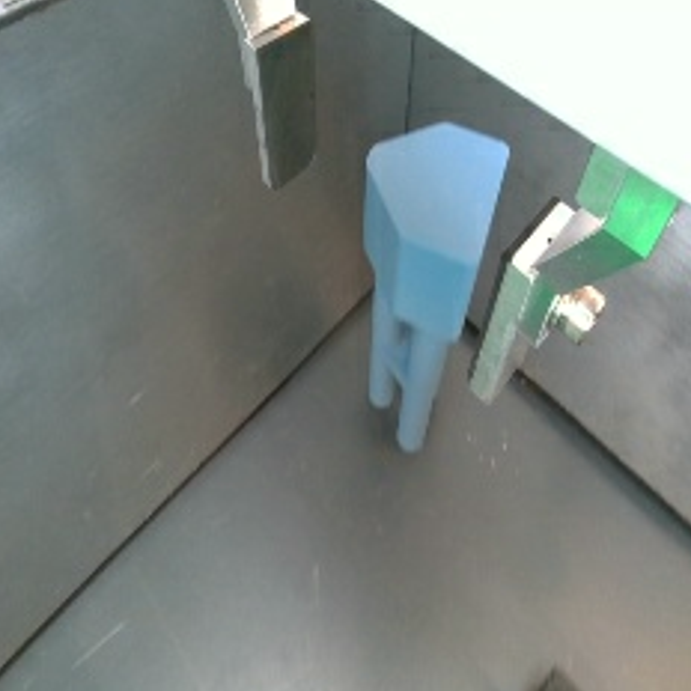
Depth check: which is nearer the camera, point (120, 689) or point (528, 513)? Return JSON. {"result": "point (120, 689)"}
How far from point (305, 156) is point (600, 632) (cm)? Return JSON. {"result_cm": 25.5}
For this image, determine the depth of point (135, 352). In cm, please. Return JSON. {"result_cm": 27.6}
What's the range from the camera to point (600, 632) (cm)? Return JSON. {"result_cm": 26.2}
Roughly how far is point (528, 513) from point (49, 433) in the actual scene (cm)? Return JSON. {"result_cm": 28.5}
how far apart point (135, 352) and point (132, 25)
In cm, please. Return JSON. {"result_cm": 14.1}
